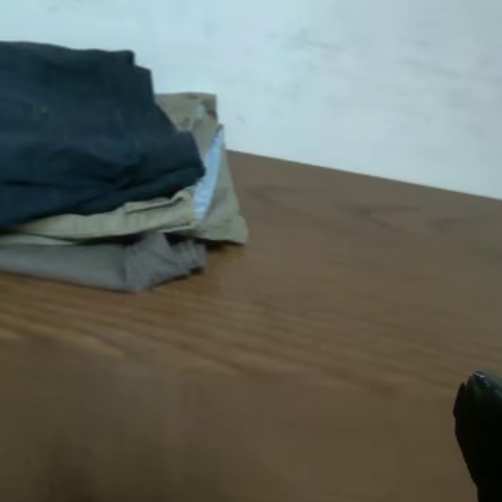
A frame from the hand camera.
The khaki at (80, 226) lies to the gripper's left.
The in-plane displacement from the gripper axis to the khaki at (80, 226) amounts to 100 mm left and 89 mm down.
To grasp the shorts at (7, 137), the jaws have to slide left.
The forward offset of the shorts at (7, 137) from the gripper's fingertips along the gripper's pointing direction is 281 mm.
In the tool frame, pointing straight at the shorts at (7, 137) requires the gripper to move down.
